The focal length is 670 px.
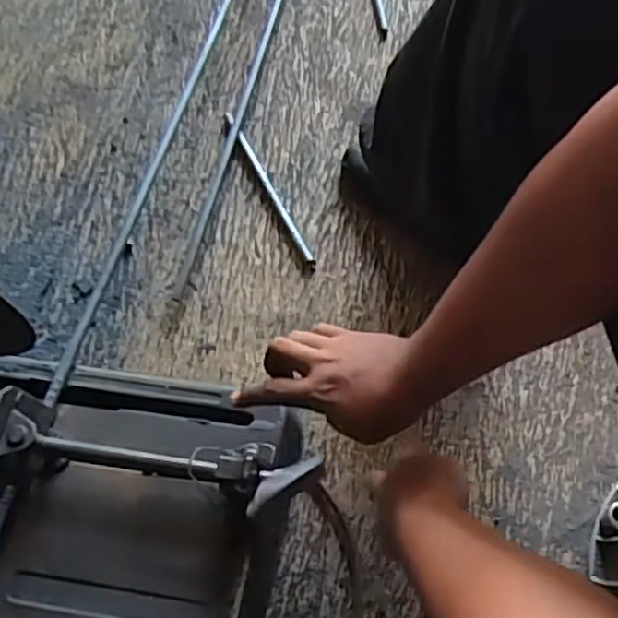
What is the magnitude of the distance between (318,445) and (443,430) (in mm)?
133

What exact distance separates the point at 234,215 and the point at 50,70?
1.182ft

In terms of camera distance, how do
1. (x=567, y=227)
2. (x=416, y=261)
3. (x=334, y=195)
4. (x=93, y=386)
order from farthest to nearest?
1. (x=334, y=195)
2. (x=416, y=261)
3. (x=93, y=386)
4. (x=567, y=227)

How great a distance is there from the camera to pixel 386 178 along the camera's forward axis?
714 mm

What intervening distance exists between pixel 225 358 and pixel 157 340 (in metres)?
0.082

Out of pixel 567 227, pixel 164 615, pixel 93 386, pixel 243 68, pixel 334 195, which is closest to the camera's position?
pixel 567 227

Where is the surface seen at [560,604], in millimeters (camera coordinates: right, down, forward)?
(116, 137, 289)

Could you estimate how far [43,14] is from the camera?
1048mm

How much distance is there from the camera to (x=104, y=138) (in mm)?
934

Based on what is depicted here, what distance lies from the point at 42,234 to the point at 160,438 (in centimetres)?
35.1

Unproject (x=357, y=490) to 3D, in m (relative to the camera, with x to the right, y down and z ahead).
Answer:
(0.051, 0.187, 0.677)

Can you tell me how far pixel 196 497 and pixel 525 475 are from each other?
0.325 m

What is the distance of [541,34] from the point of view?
390mm

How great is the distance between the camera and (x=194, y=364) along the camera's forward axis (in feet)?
2.547

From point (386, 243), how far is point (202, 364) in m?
0.256

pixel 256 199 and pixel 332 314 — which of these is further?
pixel 256 199

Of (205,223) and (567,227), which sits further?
(205,223)

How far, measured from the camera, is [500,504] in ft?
2.131

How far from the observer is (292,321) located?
781 millimetres

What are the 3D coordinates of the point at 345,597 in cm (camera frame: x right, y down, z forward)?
(3.7, 28.1, 63.7)

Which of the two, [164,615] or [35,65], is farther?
[35,65]

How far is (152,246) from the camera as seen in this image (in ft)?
2.797

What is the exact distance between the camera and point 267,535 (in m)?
0.676
